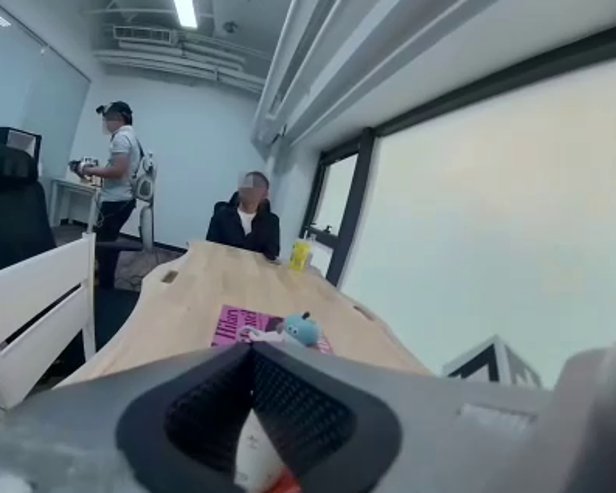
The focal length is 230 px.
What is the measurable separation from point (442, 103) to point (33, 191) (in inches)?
78.53

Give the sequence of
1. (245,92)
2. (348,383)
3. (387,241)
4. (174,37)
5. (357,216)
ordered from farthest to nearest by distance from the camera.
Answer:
(245,92), (174,37), (357,216), (387,241), (348,383)

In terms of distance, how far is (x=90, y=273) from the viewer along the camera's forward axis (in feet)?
1.347

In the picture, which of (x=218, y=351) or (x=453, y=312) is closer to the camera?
(x=218, y=351)

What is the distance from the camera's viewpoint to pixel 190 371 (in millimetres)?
71

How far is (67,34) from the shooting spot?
1.164 meters

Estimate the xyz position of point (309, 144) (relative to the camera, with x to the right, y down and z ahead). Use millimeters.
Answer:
(48, -1053, 2334)

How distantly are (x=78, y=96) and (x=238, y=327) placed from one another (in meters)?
4.090

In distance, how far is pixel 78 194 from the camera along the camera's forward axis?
2402mm

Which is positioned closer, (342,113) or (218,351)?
(218,351)

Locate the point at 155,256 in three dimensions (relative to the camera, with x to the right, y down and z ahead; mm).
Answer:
(-2013, 175, 2699)

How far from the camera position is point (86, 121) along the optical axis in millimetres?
2209

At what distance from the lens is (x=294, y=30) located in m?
0.972

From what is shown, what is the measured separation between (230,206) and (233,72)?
2294 millimetres

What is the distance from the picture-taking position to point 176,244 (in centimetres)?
305.7

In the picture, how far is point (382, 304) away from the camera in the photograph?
4.366 ft

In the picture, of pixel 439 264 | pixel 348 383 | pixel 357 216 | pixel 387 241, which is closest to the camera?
pixel 348 383

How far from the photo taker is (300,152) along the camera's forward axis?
2.413m

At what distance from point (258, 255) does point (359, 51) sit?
1321 mm

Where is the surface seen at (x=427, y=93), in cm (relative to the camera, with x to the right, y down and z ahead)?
(64.6, -74.2, 104.1)

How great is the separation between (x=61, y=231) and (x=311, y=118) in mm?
3542

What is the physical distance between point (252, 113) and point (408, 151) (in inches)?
104.51

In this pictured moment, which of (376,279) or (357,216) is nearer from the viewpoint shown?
(376,279)
